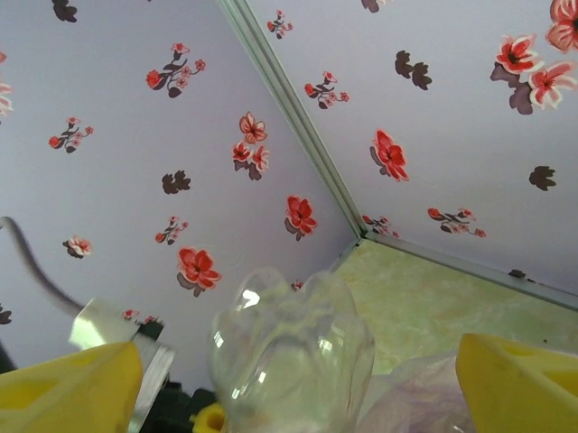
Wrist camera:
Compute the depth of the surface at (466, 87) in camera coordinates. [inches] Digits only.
18.3

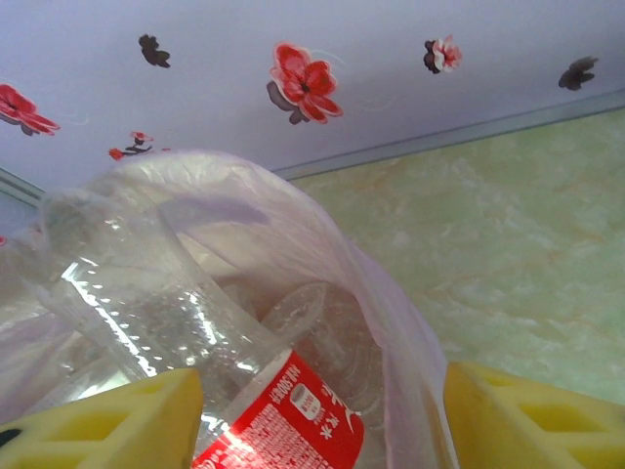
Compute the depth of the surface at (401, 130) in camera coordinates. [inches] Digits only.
19.5

